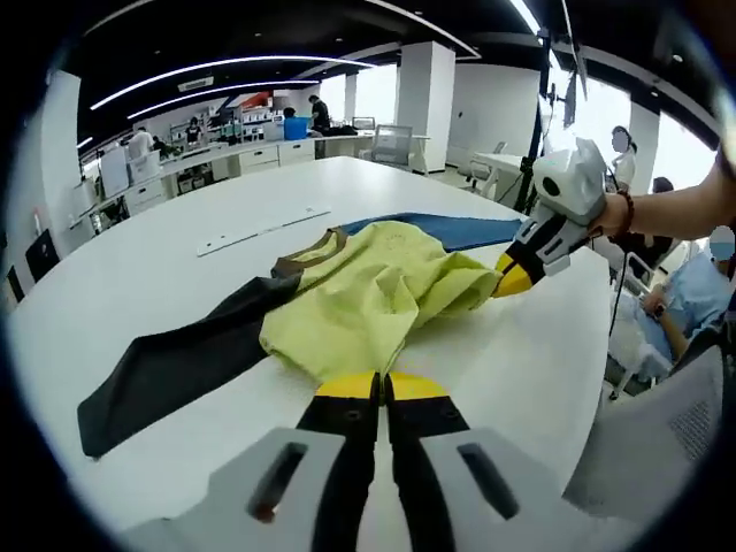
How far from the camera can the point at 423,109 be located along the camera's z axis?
3546mm

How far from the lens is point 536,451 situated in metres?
0.133

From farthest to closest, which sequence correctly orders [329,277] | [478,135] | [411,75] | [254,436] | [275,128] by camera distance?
[478,135] → [411,75] → [275,128] → [329,277] → [254,436]

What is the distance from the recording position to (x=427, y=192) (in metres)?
0.664

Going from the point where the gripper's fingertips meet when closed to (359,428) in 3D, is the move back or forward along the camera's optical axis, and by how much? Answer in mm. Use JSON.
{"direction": "back", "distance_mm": 55}

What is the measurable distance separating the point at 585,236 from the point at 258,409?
14.11 inches

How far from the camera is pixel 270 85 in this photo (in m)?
4.803

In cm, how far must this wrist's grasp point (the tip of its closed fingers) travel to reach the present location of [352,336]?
9.9

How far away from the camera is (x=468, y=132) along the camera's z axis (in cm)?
418.5

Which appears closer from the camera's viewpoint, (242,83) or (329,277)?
(329,277)

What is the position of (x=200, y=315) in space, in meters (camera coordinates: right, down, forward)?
(-0.226, 0.056, 0.243)

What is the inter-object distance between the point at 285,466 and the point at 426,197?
2.136 feet

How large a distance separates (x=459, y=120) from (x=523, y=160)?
456.9 centimetres

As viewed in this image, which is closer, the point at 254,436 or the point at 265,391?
the point at 254,436

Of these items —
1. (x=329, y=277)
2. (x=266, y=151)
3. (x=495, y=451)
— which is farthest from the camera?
(x=266, y=151)

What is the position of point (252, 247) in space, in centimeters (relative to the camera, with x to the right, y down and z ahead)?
(-21.8, -4.0, 37.8)

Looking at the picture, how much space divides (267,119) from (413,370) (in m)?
6.004

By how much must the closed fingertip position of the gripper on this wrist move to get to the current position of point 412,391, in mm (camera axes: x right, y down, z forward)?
(17, 0, -31)

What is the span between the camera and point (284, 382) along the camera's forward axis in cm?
19.3

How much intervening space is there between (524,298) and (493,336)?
0.337 ft

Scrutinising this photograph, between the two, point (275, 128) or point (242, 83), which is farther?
point (242, 83)

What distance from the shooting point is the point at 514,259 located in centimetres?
24.3

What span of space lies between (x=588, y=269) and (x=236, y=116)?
6101 millimetres

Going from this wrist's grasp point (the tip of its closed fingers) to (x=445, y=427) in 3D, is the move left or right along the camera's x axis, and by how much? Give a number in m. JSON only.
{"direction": "right", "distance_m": 0.024}

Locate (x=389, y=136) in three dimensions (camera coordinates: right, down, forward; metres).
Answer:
(0.125, -1.628, 2.619)

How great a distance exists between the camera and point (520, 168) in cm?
75.4

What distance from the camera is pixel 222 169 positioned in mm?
3395
